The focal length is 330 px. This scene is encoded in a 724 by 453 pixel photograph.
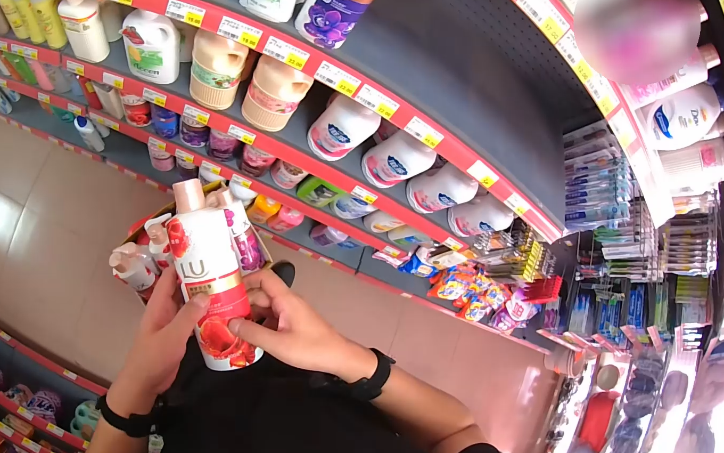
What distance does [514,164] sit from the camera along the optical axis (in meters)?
0.642

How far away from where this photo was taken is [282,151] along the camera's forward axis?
2.494 feet

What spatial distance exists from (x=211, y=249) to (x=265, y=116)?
434mm

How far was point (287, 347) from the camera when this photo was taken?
1.028ft

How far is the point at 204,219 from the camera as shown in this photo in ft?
0.973

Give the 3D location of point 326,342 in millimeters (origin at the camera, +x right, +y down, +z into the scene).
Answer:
(-35, 122, 329)

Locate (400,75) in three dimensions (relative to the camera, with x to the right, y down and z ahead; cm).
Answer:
(7.2, -25.3, 51.0)

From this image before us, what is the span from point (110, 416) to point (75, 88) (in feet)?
3.003

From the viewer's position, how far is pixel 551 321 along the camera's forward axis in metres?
1.659

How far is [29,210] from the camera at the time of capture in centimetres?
86.6

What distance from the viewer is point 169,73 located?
20.47 inches

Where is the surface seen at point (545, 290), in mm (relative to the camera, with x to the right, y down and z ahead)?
(965, 311, 1485)

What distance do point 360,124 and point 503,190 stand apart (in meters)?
0.294

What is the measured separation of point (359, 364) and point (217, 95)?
56.6 cm

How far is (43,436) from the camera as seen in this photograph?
0.437 metres

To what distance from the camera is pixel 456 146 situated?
19.88 inches

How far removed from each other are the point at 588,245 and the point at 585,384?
216.9cm

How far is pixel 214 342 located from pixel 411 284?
1349 millimetres
